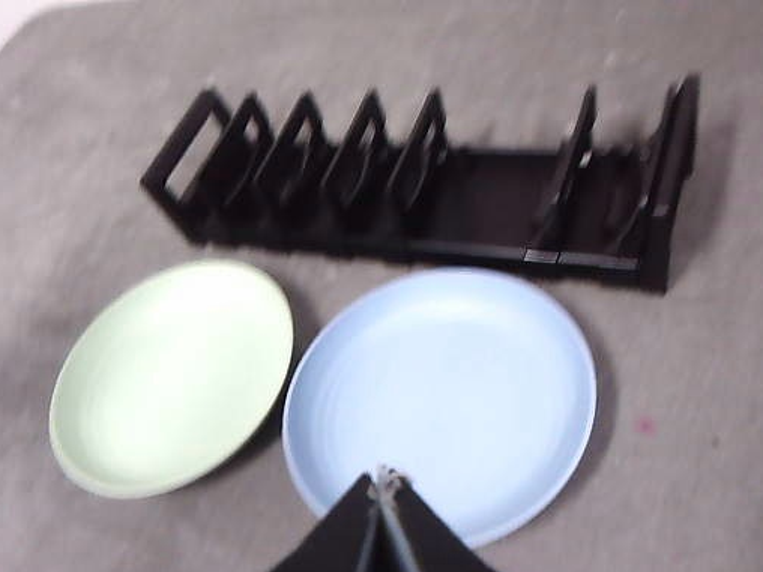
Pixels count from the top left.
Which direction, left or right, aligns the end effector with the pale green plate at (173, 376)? left
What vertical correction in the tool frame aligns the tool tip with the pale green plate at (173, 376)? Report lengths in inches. down by 5.2
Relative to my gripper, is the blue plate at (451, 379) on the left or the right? right
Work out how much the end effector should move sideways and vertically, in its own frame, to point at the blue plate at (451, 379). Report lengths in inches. right by 1.7; down by 4.1
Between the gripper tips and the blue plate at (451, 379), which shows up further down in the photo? the gripper tips
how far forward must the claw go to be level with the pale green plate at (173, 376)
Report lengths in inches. 15.2
